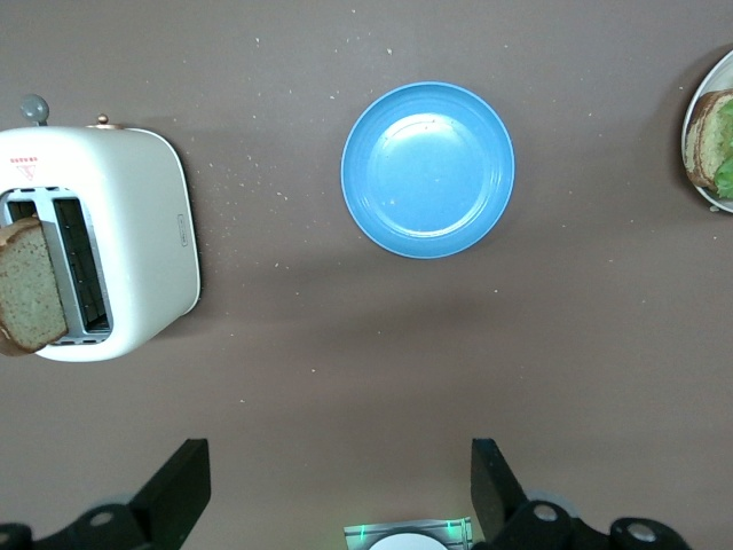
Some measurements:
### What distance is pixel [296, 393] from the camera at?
621 mm.

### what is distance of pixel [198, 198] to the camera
547 mm.

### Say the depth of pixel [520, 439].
633 mm.

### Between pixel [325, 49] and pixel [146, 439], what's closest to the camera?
Pixel [325, 49].

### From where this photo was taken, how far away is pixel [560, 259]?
559 mm.

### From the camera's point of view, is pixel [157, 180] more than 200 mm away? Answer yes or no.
Yes.

